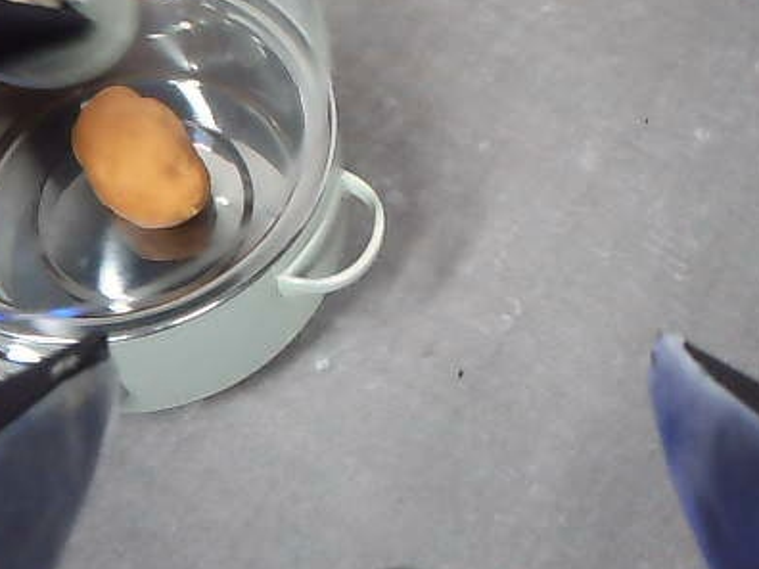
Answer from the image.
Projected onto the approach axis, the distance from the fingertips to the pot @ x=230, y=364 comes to 286 mm.
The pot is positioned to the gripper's left.
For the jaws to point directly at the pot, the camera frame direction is down.
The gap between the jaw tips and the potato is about 375 mm.
